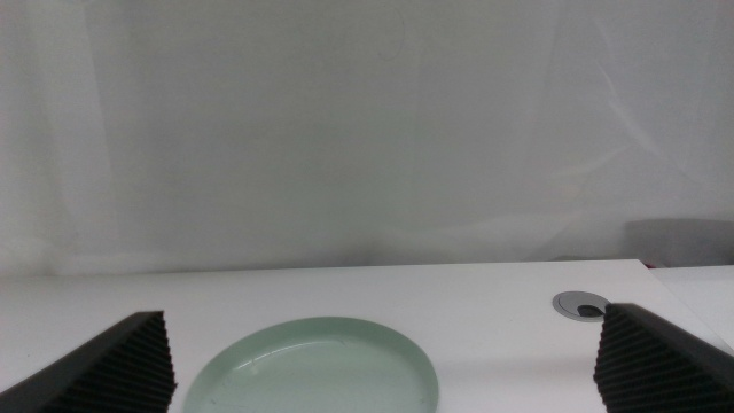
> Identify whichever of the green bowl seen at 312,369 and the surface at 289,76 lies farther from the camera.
surface at 289,76
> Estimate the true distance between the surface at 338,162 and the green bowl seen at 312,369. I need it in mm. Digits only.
239
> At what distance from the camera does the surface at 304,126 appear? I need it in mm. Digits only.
566
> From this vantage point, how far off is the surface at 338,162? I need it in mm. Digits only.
583
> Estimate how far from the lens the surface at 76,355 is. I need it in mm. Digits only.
93
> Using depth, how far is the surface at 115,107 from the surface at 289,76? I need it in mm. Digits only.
187
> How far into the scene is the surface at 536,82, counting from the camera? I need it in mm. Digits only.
567
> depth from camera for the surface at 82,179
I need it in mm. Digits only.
577
